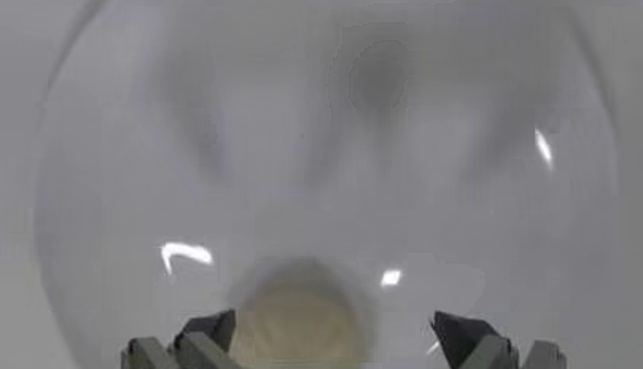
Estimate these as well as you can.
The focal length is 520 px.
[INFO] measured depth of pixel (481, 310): 314 mm
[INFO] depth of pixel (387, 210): 305 mm
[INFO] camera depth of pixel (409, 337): 313 mm
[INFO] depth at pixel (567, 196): 309 mm
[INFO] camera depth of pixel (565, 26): 302 mm
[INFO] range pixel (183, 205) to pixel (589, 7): 259 mm
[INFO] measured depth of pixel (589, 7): 303 mm
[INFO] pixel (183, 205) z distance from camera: 296 mm
